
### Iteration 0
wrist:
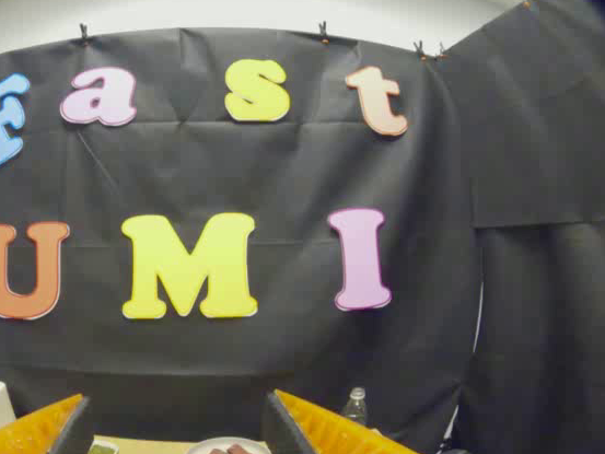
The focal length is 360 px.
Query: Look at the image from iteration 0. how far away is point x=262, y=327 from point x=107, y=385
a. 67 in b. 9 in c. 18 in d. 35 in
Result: c

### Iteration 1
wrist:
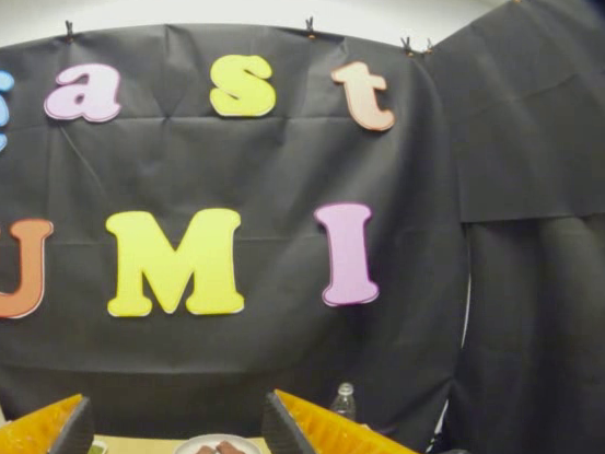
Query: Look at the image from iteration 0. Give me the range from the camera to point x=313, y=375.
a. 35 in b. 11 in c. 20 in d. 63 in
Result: a
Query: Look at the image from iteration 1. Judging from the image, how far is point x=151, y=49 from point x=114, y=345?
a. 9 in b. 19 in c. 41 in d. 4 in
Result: c

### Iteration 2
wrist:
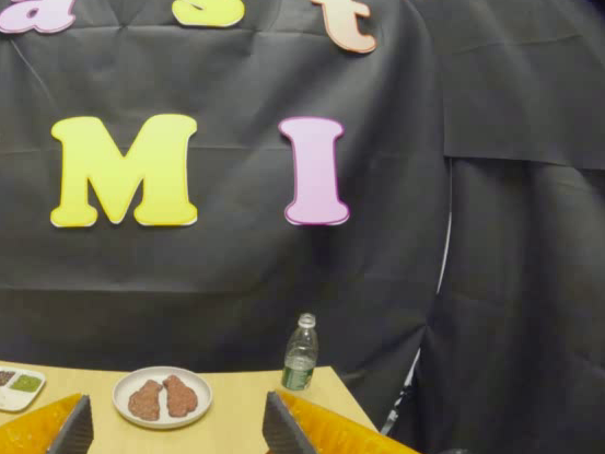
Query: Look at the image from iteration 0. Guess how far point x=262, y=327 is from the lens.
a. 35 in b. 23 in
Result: a

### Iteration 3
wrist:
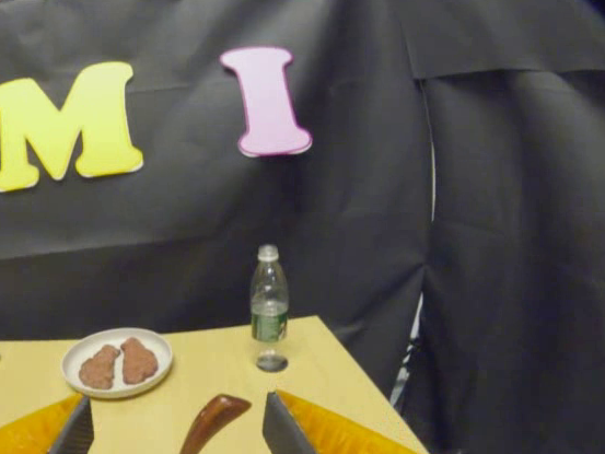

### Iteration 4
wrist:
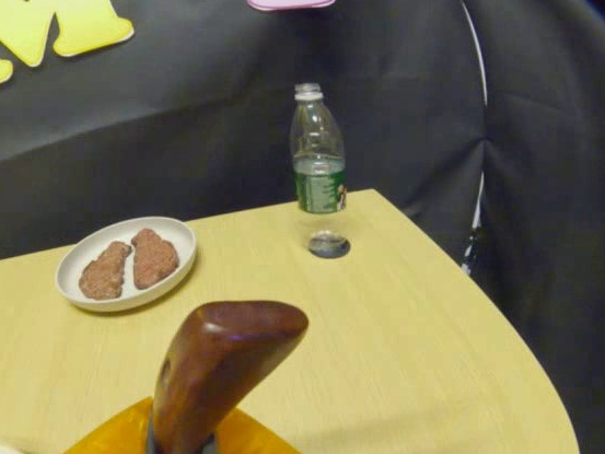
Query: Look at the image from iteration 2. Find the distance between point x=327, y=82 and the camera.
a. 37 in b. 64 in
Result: a
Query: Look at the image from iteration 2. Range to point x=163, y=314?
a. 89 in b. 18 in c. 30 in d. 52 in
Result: c
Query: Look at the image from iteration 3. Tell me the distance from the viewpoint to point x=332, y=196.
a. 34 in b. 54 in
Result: a
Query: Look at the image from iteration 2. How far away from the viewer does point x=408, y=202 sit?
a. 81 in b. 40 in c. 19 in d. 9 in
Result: b
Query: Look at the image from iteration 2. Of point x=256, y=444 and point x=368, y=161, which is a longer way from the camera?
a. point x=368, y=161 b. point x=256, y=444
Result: a
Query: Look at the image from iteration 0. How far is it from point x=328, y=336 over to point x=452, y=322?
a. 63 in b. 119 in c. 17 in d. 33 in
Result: c
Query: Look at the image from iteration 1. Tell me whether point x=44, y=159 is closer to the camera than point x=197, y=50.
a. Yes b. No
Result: a
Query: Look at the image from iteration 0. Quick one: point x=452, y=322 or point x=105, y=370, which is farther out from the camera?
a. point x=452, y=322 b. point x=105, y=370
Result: a
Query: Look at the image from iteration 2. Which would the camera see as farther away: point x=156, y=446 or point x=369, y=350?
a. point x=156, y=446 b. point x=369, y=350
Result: b
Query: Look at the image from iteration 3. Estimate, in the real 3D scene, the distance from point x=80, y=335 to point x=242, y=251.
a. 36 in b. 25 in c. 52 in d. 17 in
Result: d
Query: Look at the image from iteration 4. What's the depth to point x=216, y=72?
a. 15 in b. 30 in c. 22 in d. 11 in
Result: c
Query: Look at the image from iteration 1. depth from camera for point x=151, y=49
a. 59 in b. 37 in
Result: b
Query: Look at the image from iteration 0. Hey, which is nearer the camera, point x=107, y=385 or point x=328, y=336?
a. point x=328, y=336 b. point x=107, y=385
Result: b
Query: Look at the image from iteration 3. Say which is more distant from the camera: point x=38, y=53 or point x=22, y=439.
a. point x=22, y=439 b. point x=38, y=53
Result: b
